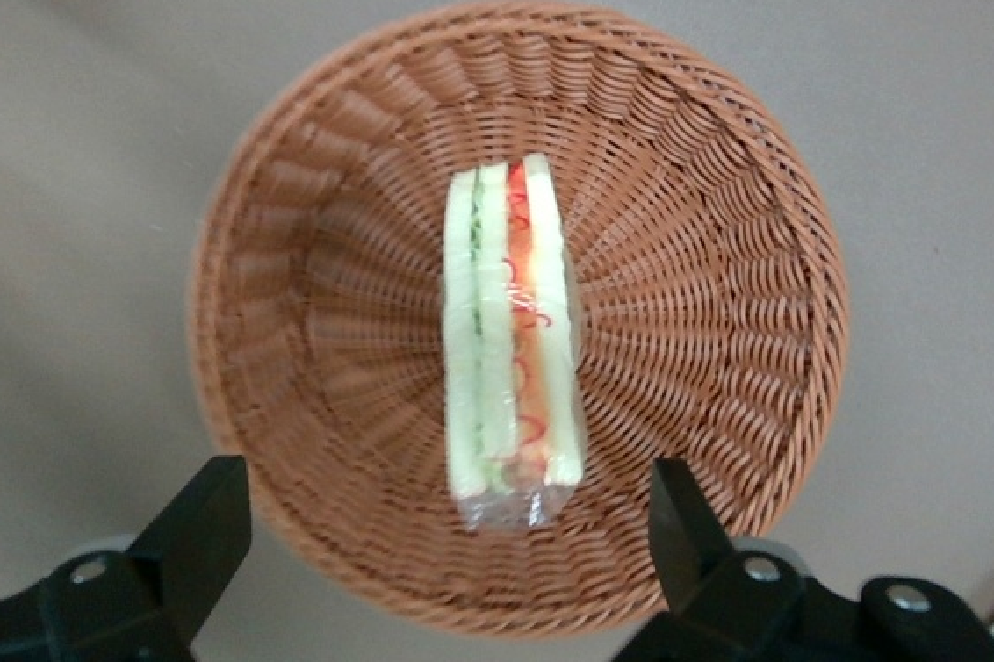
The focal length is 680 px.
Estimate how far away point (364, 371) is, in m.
0.349
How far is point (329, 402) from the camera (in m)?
0.352
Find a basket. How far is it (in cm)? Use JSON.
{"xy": [713, 223], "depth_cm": 33.6}
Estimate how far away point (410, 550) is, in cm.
33.8
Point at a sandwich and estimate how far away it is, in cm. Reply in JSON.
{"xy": [510, 346], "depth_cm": 24.9}
